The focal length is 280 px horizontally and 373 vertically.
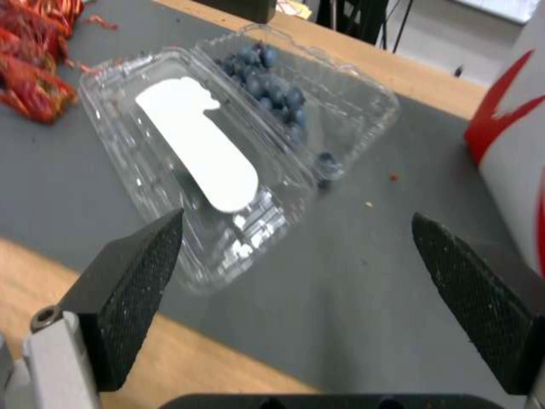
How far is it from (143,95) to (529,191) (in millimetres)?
316

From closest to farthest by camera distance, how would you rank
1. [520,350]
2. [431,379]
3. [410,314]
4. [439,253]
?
[520,350] < [439,253] < [431,379] < [410,314]

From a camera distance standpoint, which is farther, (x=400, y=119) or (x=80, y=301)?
(x=400, y=119)

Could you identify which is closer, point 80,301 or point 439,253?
point 80,301

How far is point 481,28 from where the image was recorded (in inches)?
89.75

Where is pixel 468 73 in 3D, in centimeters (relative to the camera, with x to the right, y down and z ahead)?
(175.6, -90.0, 245.1)

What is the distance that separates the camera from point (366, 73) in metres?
0.463

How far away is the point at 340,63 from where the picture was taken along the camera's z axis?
0.471 m

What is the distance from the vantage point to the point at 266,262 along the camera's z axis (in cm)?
16.9

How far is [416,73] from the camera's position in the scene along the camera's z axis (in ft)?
1.799

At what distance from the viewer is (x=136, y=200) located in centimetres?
17.8

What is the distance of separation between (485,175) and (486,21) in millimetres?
2733

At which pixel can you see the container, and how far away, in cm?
(296, 103), 25.9 cm

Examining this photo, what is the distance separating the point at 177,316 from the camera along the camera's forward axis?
0.136 metres

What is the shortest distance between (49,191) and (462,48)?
9.949 ft

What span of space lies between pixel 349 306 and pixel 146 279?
0.376 feet

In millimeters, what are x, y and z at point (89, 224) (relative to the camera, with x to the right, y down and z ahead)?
(-107, 8, 159)

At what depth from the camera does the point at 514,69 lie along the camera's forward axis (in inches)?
11.17
